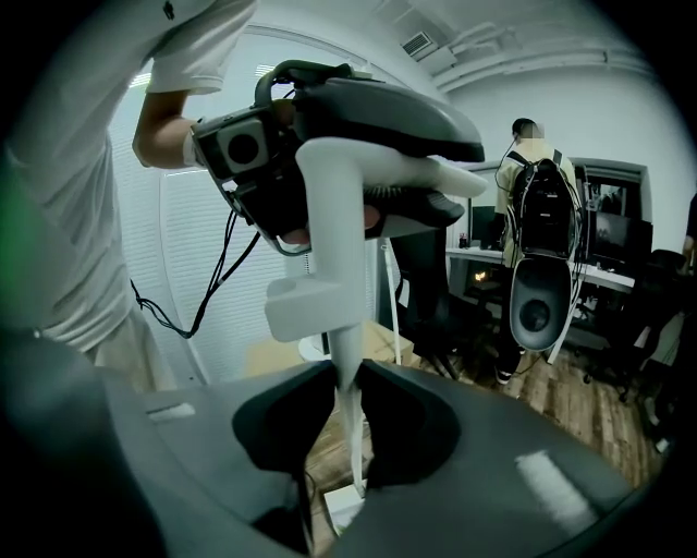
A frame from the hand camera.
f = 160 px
So how far away from us is the surface at (460,379) in this picture? Use cm. Answer: 86.5
The surface at (259,246) is how far from the camera? Use cm. Answer: 77.4
Find the depth of the surface at (284,359). Use cm. Answer: 69.7
What's the depth to the surface at (377,243)? Use cm. Answer: 114.0
How far is the surface at (284,359) from the surface at (460,379)? Use cm. Answer: 109.5
How far from the camera would you say the surface at (447,279) is? Use cm. Answer: 72.3
I want to know how far the surface at (408,299) is from the camera. Use cm. Answer: 89.3
